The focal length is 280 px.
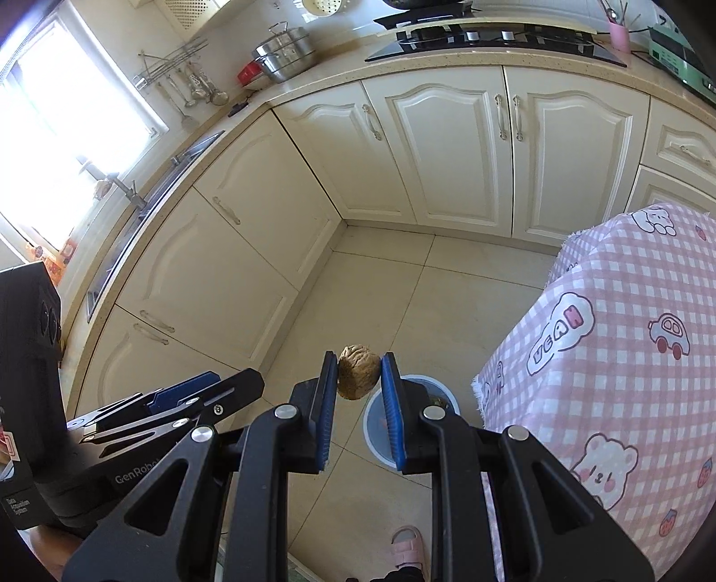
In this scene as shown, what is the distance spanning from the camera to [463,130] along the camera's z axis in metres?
0.654

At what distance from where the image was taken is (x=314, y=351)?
3.718 feet

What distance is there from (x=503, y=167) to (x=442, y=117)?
23.7cm

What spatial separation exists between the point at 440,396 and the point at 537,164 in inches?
28.16

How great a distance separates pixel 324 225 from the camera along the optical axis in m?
1.265

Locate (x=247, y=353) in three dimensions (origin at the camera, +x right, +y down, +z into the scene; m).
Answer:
(-0.441, 0.252, 1.023)

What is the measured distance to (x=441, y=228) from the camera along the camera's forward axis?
1.114 m

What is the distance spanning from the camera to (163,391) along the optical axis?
14.1 centimetres

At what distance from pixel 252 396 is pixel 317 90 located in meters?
0.912

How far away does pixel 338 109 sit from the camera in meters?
0.763

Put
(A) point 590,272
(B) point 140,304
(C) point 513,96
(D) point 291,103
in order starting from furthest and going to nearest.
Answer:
(D) point 291,103, (B) point 140,304, (C) point 513,96, (A) point 590,272

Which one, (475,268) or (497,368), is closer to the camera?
(497,368)

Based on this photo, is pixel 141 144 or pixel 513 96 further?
pixel 141 144

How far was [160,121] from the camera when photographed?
2.945 ft

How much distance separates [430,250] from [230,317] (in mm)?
857

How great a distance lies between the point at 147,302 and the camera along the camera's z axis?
639 millimetres

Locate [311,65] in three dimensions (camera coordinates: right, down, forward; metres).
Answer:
(-0.211, -1.037, 0.942)
